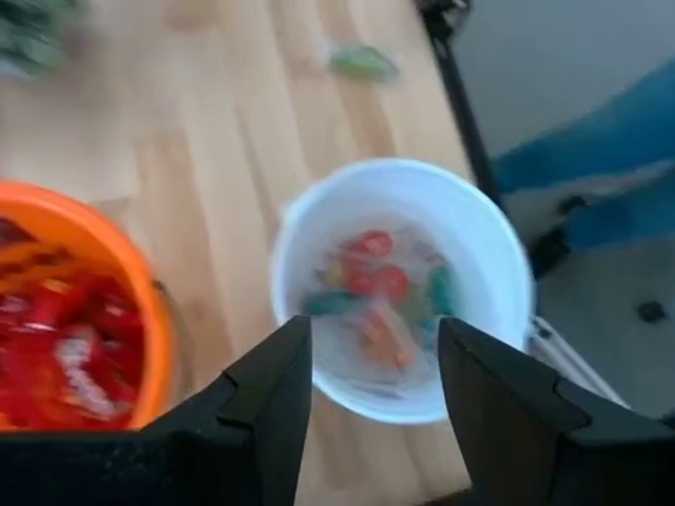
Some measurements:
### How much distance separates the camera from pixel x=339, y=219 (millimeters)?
Its depth is about 296 millimeters.

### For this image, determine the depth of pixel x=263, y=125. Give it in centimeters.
Estimated at 37.9 centimeters.

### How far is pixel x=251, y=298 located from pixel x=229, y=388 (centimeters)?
~28.4 centimeters

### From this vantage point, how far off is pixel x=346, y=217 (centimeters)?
Looks like 29.7 centimeters.

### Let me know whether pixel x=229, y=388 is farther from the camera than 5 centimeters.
Yes.

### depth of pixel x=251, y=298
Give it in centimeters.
Pixel x=251, y=298 sits about 34.9 centimeters away.

